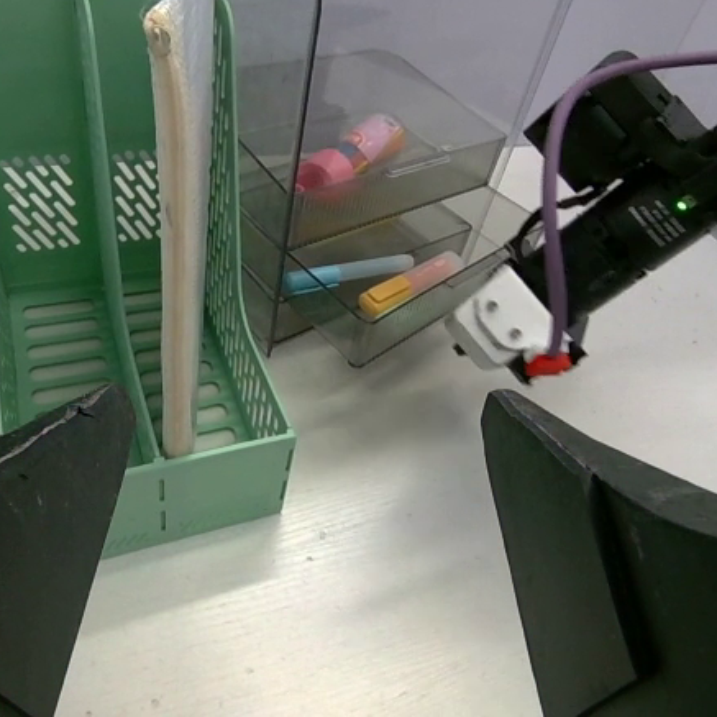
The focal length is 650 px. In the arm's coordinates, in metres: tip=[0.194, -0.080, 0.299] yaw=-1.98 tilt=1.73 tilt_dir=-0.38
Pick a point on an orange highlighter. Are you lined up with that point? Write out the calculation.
Orange highlighter: pixel (392, 289)
Where the gripper would land if it went straight down: below the picture
Offset right in the picture ≈ 0.090 m
Offset up in the picture ≈ 0.318 m
Picture right, in the arm's axes = (cos(yaw), sin(yaw)) = (cos(-1.98), sin(-1.98)) = (-0.398, -0.917)
Picture up, in the arm's axes = (-sin(yaw), cos(yaw)) = (0.917, -0.398)
Move = offset right · picture right + offset up · picture up = 0.090 · (-0.398, -0.917) + 0.318 · (0.917, -0.398) = (0.256, -0.209) m
New position = tip + move = (0.194, -0.080) + (0.256, -0.209) = (0.450, -0.289) m
Distance to move = √(0.256² + (-0.209)²) = 0.330 m
Lined up (within 0.02 m)? 0.330 ≥ 0.02, so no
